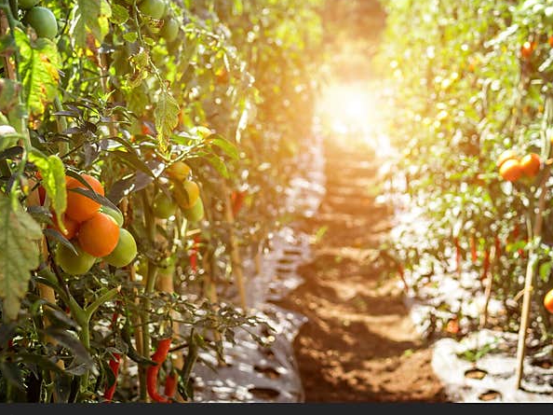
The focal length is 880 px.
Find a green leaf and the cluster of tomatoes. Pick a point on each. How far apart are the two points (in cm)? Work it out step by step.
Green leaf: pixel (6, 246), depth ≈ 96.8 cm
Cluster of tomatoes: pixel (87, 228), depth ≈ 111.1 cm
Gap in the image plane ≈ 4.7 cm
Depth gap = 111.1 − 96.8 = 14.3 cm
Straight-line distance = √(gap in the image plane² + depth gap²) = √(4.7² + 14.3²) = 15.1 cm
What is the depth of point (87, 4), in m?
1.05
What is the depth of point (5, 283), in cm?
96.8
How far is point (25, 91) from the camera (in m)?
1.01
